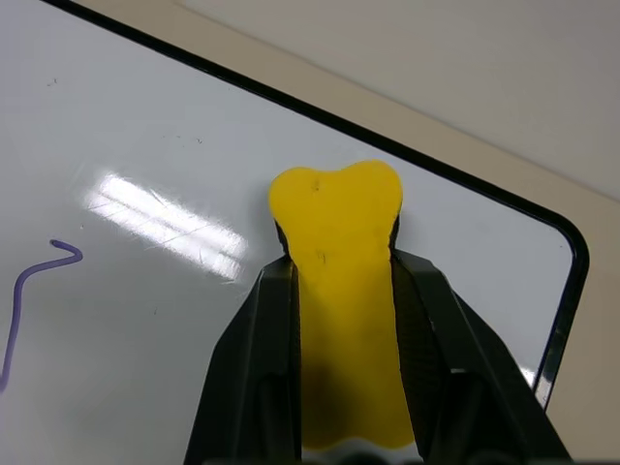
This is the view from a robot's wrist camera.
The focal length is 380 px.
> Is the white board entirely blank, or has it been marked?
The white board has been marked with a purple line.
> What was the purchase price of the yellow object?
The purchase price of the yellow object cannot be determined from the photo.
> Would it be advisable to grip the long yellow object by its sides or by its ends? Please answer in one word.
Sides
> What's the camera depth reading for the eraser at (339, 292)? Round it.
9 cm
